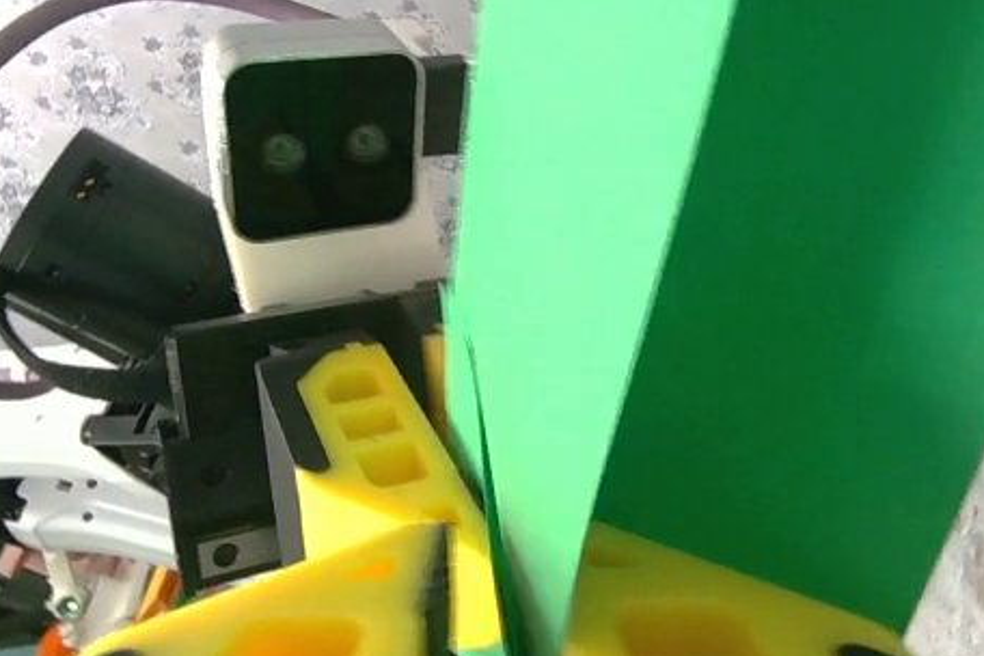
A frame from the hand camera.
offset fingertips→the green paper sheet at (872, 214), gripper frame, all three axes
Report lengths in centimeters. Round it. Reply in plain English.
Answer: To get to the green paper sheet at (872, 214): 3 centimeters right, 4 centimeters up and 1 centimeter back.
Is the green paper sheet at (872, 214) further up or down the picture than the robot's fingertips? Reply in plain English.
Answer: In the picture, the green paper sheet at (872, 214) appears further up.
